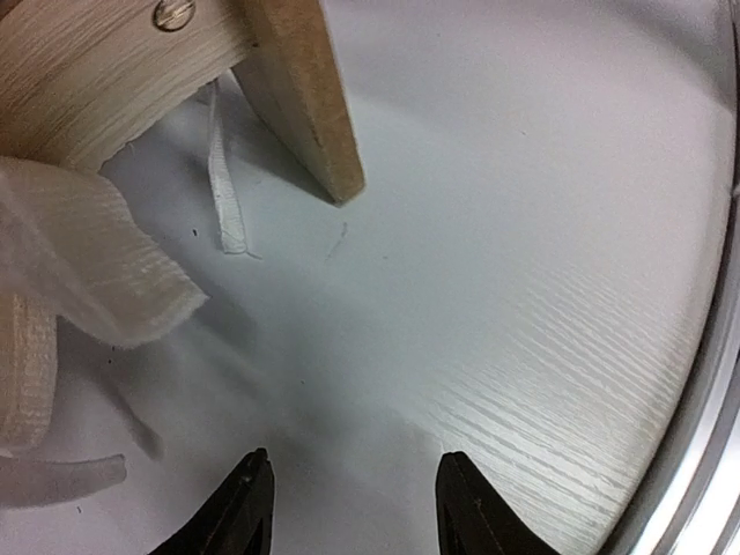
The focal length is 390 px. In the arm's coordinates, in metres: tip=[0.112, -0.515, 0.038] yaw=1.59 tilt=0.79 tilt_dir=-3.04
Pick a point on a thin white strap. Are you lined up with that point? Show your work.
Thin white strap: pixel (224, 195)
Where the gripper would land if it went straight down: (366, 459)
Error right in the image ≈ -0.062 m
Error up in the image ≈ 0.106 m
Image right, in the arm's axes = (cos(yaw), sin(yaw)) = (cos(1.59), sin(1.59)) = (-0.019, 1.000)
Image up, in the arm's axes = (-sin(yaw), cos(yaw)) = (-1.000, -0.019)
Move = error right × image right + error up × image up = -0.062 × (-0.019, 1.000) + 0.106 × (-1.000, -0.019) = (-0.105, -0.064) m
New position = tip + move = (0.112, -0.515) + (-0.105, -0.064) = (0.007, -0.579) m
Length of the move = √((-0.105)² + (-0.064)²) = 0.123 m
Lined up (within 0.02 m)? 0.123 ≥ 0.02, so no
